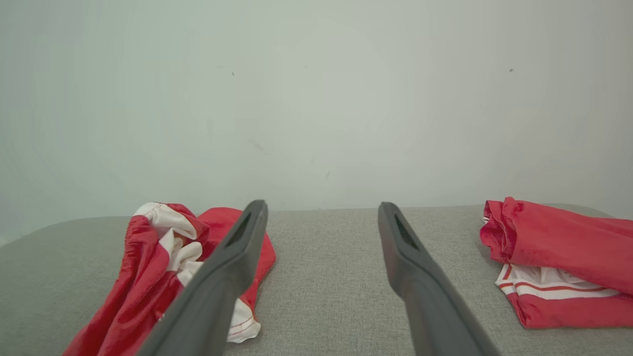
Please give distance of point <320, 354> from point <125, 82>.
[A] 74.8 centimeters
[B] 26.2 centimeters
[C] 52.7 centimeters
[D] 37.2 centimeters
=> [A] 74.8 centimeters
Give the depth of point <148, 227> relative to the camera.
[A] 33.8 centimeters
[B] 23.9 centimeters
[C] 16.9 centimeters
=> [B] 23.9 centimeters
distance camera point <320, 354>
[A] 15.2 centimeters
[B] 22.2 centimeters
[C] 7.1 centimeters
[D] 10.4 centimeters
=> [B] 22.2 centimeters
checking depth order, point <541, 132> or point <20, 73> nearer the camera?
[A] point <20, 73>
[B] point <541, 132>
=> [B] point <541, 132>
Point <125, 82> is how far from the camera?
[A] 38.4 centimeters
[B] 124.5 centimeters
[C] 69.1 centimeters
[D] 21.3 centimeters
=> [C] 69.1 centimeters
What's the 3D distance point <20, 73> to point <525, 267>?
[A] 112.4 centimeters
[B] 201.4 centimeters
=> [A] 112.4 centimeters
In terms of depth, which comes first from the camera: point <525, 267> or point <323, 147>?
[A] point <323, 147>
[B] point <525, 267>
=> [B] point <525, 267>
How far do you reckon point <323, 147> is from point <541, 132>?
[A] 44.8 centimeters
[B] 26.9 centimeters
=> [A] 44.8 centimeters
